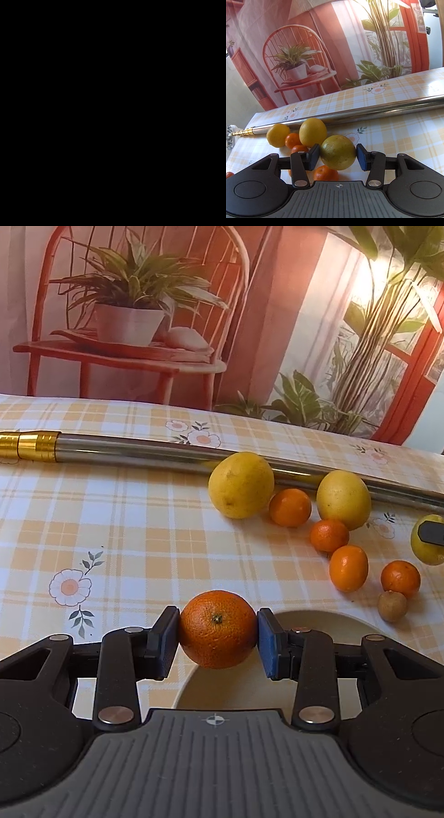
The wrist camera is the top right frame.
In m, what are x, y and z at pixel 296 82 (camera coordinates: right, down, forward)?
(-0.235, -0.164, 0.739)

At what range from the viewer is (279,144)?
26.7 centimetres

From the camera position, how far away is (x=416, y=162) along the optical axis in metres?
0.068

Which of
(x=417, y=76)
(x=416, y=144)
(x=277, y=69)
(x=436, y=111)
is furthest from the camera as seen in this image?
(x=277, y=69)

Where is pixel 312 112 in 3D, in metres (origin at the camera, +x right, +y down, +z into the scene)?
(-0.065, 0.009, 0.354)

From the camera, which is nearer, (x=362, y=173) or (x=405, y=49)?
(x=362, y=173)

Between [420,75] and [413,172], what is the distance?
1.167 ft

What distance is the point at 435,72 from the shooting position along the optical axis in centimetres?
28.9

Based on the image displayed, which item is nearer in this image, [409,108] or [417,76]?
[409,108]

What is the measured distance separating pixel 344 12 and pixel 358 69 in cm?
30.1

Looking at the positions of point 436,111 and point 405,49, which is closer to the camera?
point 436,111

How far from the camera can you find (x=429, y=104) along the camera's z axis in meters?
0.190

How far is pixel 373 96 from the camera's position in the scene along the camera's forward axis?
0.308m

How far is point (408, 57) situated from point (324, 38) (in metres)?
0.405

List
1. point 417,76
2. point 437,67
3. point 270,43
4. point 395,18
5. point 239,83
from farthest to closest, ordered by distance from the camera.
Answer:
point 239,83
point 270,43
point 437,67
point 395,18
point 417,76

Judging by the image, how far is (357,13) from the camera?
1.371 feet

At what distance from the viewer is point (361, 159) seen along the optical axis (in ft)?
0.342

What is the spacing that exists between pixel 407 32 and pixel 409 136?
492 mm

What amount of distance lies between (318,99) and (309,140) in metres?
0.200

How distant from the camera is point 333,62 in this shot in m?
0.616

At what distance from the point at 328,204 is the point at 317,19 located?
0.627 metres

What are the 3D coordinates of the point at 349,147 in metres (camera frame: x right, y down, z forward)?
(0.016, 0.041, 0.127)

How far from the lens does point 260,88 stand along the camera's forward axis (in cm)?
81.6
